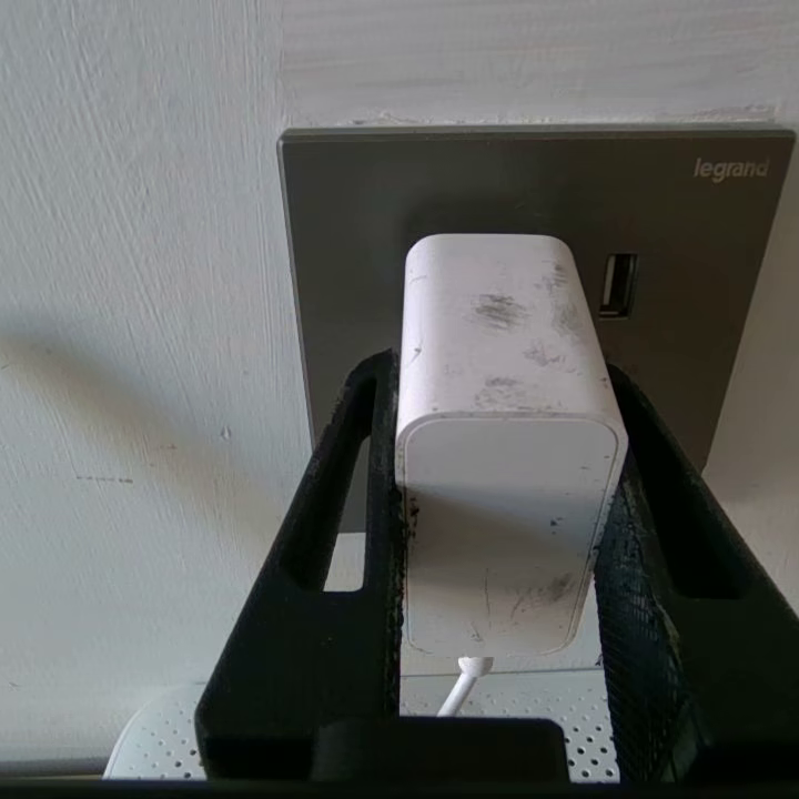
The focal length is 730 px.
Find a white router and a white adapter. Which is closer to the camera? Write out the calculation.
White router: at (161, 745), depth ≈ 18.9 cm
White adapter: at (506, 445), depth ≈ 9.4 cm
Depths: 9.4 < 18.9
Closer to the camera: white adapter
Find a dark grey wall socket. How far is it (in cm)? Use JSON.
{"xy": [681, 243], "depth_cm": 13.0}
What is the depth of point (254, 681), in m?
0.069
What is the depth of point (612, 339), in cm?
14.0
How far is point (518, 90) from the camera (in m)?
0.123
